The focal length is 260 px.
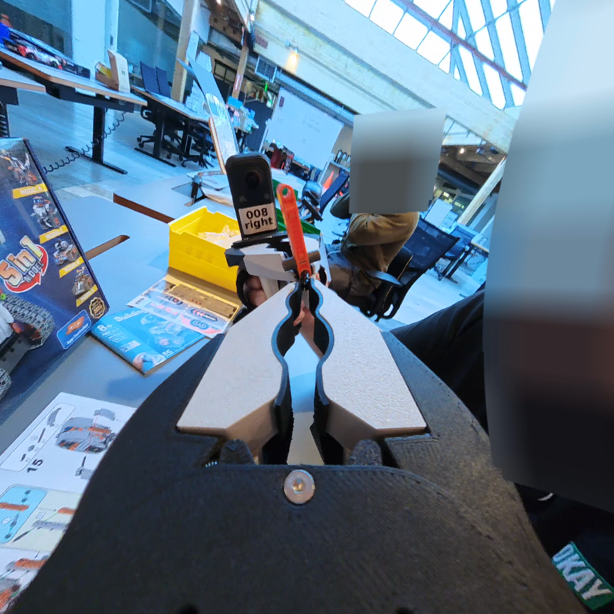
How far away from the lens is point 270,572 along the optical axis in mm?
40

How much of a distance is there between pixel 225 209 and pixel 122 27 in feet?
20.94

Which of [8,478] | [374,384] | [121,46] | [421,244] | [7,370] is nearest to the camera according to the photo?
[374,384]

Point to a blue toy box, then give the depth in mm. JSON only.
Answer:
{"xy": [43, 259], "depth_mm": 291}

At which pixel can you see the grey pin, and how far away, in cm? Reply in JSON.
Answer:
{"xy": [312, 257], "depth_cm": 15.0}

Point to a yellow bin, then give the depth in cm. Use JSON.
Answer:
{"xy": [199, 246], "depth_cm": 55.5}

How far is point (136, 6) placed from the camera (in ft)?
15.12

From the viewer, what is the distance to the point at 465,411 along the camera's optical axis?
2.69 inches

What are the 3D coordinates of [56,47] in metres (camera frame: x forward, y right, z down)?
(3.943, -3.836, -3.977)

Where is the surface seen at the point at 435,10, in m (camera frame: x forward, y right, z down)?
(4.794, 2.389, -5.520)

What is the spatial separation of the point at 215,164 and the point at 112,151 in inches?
74.76

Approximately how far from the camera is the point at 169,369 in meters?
0.39

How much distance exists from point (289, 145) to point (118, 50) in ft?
13.53

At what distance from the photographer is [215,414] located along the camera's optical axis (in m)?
0.07

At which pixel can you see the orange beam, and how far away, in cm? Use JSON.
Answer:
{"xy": [294, 229], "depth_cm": 13.6}

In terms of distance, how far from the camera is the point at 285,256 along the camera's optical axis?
6.92 inches

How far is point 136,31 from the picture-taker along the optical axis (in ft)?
15.50

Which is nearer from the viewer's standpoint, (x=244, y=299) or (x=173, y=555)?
(x=173, y=555)

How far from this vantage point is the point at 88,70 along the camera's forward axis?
6.912 feet

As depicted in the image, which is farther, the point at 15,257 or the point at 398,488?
the point at 15,257

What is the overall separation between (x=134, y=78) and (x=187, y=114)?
2.83 metres
